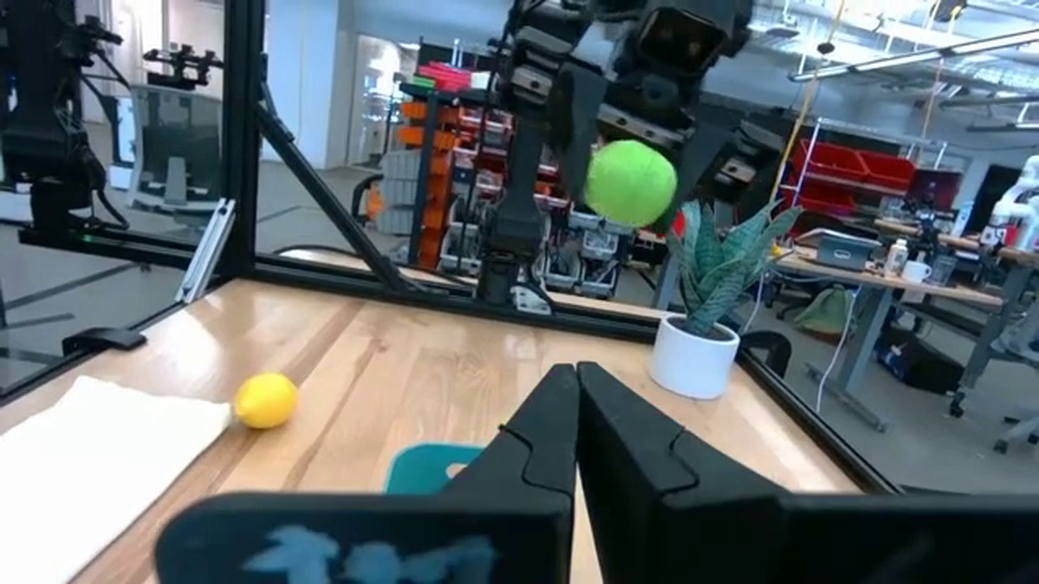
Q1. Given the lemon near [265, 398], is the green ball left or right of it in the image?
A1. right

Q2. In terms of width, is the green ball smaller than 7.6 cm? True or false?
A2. true

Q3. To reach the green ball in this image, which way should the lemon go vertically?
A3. up

